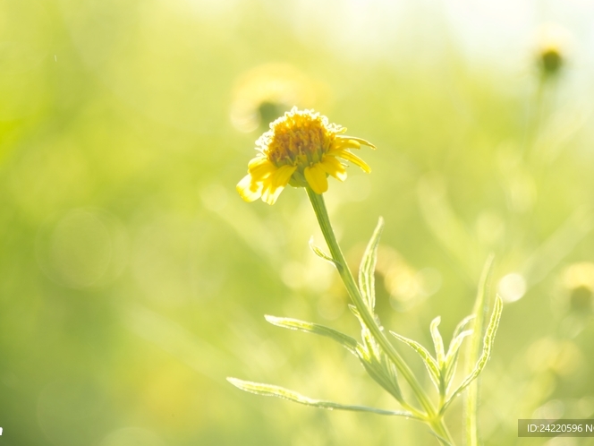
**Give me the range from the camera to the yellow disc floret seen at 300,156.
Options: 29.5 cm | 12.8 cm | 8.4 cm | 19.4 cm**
19.4 cm

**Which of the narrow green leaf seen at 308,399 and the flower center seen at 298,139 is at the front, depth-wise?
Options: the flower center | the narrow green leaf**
the narrow green leaf

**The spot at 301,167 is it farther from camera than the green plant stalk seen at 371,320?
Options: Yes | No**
Yes

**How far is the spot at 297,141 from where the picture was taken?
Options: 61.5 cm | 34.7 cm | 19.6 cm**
19.6 cm

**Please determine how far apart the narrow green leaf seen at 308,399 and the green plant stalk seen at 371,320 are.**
1.8 cm

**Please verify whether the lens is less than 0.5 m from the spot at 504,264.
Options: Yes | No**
Yes

